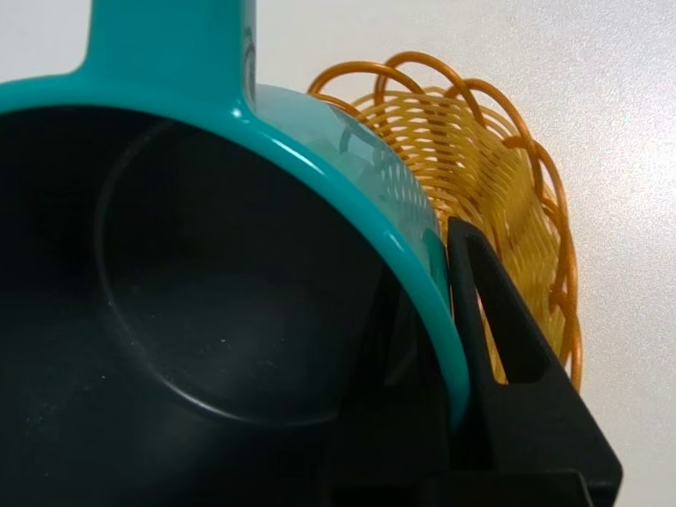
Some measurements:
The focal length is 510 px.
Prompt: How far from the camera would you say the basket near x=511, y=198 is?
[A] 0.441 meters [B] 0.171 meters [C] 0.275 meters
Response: B

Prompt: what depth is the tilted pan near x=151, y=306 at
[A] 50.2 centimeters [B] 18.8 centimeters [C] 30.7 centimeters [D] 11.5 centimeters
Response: D

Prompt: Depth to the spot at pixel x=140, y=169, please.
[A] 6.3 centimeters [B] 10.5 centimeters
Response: B

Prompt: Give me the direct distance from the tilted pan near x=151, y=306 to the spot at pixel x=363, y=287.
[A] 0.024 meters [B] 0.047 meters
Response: B

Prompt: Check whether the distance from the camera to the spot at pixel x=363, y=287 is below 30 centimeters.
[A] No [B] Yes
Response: B

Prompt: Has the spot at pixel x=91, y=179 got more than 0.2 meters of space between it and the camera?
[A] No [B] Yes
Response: A

